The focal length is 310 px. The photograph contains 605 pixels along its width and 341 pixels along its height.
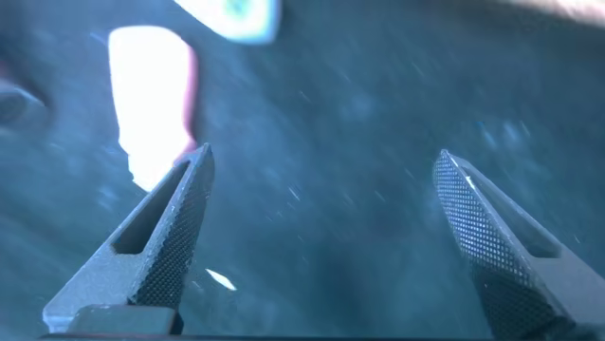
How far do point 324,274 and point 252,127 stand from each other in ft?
0.416

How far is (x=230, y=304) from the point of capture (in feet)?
0.852

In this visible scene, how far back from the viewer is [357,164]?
22.6cm

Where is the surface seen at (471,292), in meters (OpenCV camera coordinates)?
(0.119, 0.085, 0.214)

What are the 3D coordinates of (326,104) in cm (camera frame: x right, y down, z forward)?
(1.8, -4.8, 22.8)

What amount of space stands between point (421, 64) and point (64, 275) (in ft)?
1.221

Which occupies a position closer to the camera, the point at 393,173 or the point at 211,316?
the point at 393,173

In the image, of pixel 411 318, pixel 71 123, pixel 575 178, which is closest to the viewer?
pixel 575 178

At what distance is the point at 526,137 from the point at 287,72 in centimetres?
16.9

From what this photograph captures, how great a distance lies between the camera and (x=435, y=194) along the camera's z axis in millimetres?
215

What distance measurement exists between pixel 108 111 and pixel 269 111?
0.151m

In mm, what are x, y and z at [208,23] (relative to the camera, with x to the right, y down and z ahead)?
(-75, -117, 244)

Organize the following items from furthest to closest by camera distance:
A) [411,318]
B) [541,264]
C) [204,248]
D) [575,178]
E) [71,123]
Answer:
[71,123] → [204,248] → [411,318] → [575,178] → [541,264]

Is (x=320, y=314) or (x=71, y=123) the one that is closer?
(x=320, y=314)

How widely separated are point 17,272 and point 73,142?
157 millimetres

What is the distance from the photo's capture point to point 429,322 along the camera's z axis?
223 millimetres

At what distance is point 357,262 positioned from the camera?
0.759ft

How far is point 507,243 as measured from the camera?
0.083 m

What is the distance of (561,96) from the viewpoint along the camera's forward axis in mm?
194

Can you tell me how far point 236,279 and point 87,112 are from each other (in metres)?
0.202

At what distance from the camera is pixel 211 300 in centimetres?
26.4

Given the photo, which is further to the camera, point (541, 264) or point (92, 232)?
point (92, 232)

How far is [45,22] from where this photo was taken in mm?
278
